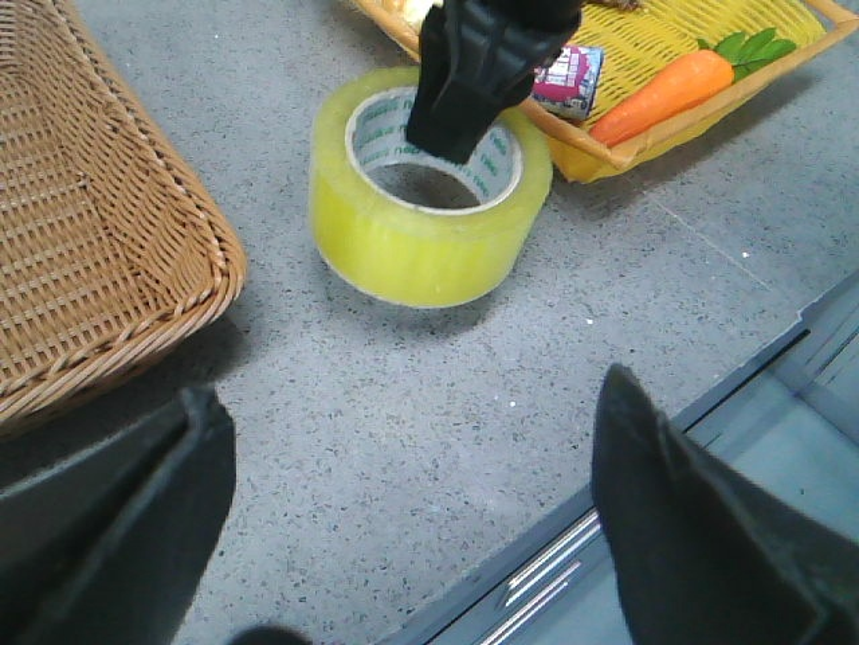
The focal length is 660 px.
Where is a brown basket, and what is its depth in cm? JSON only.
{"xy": [124, 258], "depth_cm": 35.3}
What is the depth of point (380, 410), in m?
0.32
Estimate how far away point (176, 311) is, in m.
0.27
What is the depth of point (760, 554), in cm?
7.2
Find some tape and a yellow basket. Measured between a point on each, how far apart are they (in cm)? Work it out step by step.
Tape: pixel (410, 254), depth ~ 28.9 cm
Yellow basket: pixel (642, 39), depth ~ 54.4 cm
Difference across the image ~ 26.4 cm
Depth difference = 54.4 - 28.9 = 25.5 cm
Distance = sqrt(difference across the image**2 + depth difference**2) = sqrt(26.4**2 + 25.5**2) = 36.7 cm
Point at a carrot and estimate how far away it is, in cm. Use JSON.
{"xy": [699, 74], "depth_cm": 44.6}
